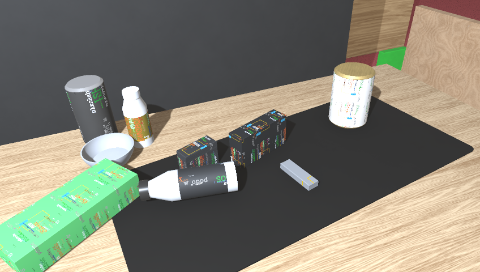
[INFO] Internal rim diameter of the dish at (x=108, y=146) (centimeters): 8.7
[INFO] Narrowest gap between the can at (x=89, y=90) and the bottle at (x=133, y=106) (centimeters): 3.5
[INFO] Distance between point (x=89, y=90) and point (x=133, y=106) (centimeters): 8.0
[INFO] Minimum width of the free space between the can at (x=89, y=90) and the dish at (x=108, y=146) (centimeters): 0.8
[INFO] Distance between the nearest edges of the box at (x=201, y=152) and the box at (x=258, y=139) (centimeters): 2.1
